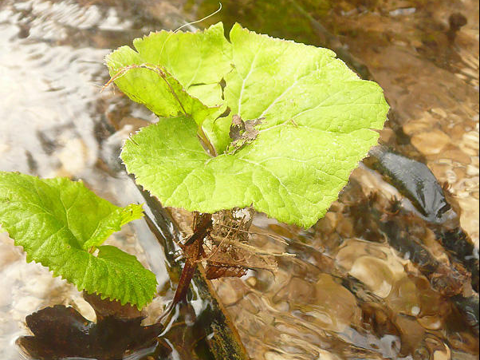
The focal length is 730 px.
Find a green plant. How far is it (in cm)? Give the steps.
Pixel: (202, 151)
Opposite edges: (14, 240), (375, 84)
Apparent size = √((375 − 14)² + (240 − 84)²) = 393 px
Physical size ≈ 22.6 cm
Distance = focal length × physical size ÷ apparent size = 730 × 22.6 ÷ 393 = 42.0 cm
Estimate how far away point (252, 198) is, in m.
0.384
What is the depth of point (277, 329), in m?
0.509
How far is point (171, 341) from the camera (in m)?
0.497
